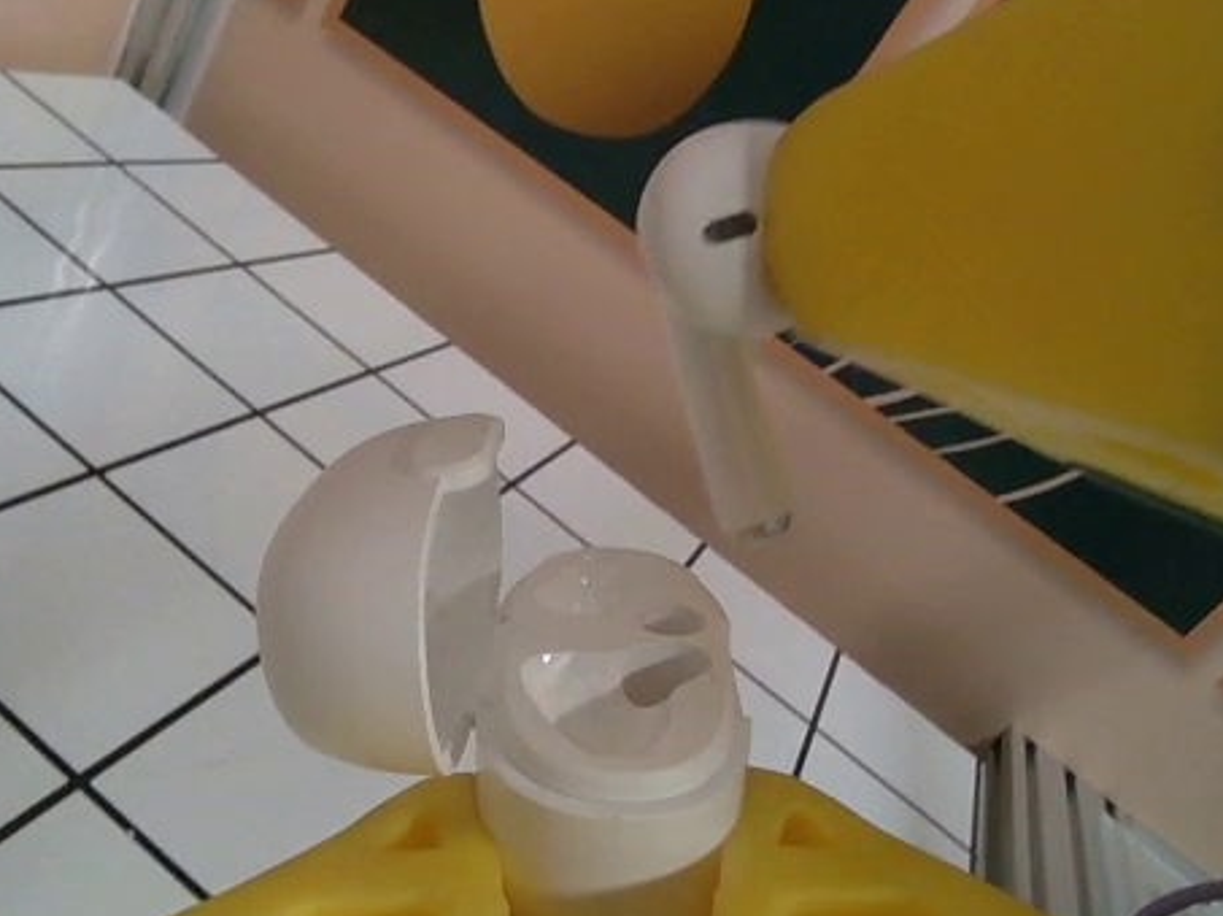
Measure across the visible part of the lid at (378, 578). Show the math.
True size ≈ 2.6 cm
Edge pixels: (375, 768), (382, 435)
Size in the image = √((382 - 375)² + (768 - 435)²) = 333 px
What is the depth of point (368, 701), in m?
0.074
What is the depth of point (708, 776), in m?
0.076
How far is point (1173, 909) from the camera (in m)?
0.409
